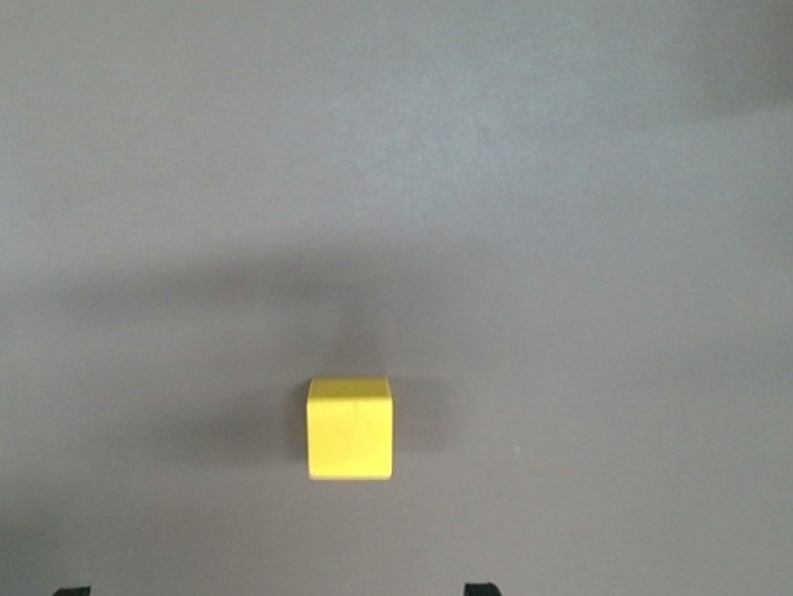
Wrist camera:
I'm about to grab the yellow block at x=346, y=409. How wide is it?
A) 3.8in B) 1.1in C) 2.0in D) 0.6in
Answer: C
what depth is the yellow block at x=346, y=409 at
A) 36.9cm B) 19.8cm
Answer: A
